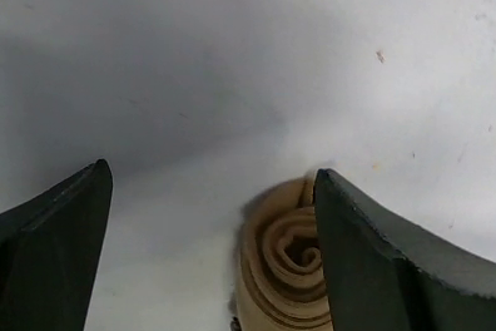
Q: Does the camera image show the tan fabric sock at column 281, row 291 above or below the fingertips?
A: below
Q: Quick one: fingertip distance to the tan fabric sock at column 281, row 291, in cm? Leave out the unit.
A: 7.0
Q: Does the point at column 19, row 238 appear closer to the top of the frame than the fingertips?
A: no
